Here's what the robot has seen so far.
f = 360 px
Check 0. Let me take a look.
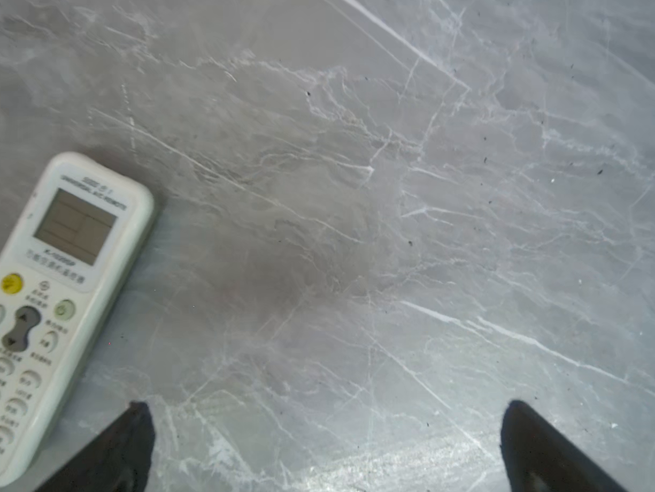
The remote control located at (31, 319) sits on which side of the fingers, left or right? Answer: left
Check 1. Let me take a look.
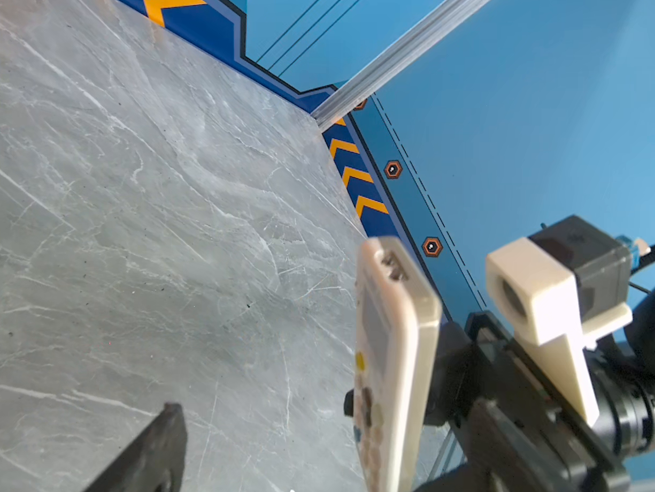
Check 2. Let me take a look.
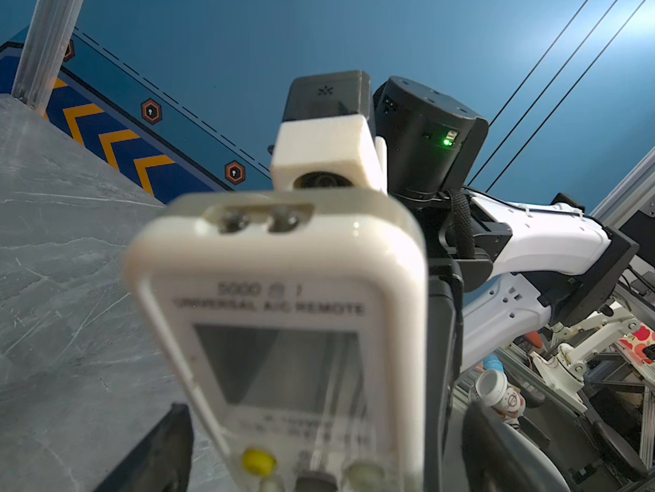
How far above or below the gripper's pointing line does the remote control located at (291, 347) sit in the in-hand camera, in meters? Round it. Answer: up 0.04m
